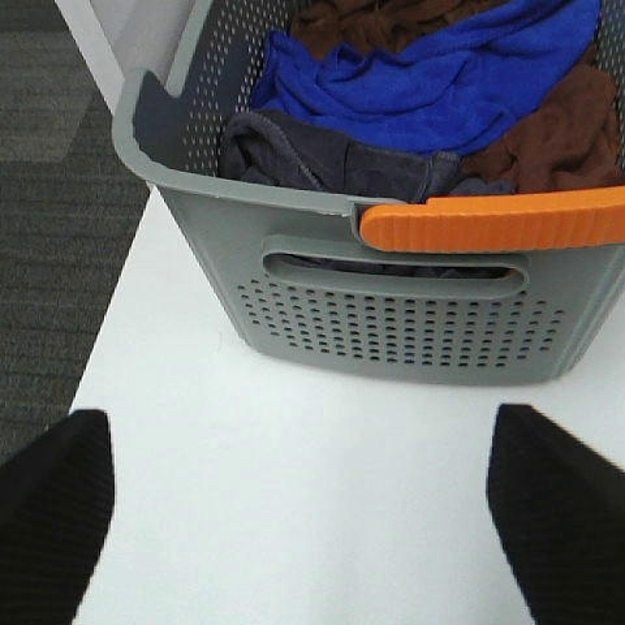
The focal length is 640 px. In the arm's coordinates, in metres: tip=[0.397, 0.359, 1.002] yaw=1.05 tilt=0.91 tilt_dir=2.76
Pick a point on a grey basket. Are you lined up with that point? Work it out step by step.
Grey basket: at (432, 314)
Where the gripper would land if it went straight down: (372, 592)
Gap right in the image ≈ 0.042 m
Gap up in the image ≈ 0.120 m
Image right, in the arm's axes = (cos(yaw), sin(yaw)) = (cos(1.05), sin(1.05)) = (0.498, 0.867)
Image up, in the arm's axes = (-sin(yaw), cos(yaw)) = (-0.867, 0.498)
Move = gap right × image right + gap up × image up = 0.042 × (0.498, 0.867) + 0.120 × (-0.867, 0.498) = (-0.083, 0.096) m
Target = tip + move = (0.397, 0.359) + (-0.083, 0.096) = (0.314, 0.455) m
Length of the move = √((-0.083)² + 0.096²) = 0.127 m
Lined up (within 0.02 m)? 0.127 ≥ 0.02, so no
